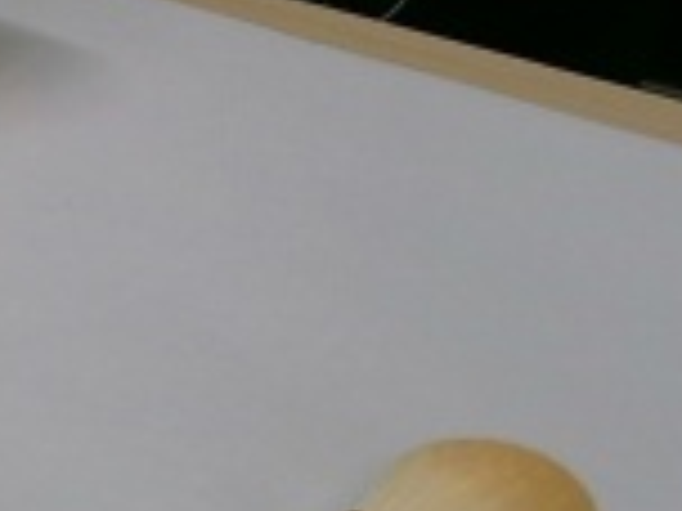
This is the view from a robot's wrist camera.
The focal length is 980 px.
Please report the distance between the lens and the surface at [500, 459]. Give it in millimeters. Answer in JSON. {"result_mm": 232}
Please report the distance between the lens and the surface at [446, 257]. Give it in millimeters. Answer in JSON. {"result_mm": 353}
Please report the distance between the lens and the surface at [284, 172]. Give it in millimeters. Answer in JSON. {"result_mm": 390}
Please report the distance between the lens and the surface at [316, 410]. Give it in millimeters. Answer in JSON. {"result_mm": 281}
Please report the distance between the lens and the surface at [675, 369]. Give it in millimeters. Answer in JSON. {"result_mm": 317}
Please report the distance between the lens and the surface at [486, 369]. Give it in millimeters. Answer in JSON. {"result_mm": 306}
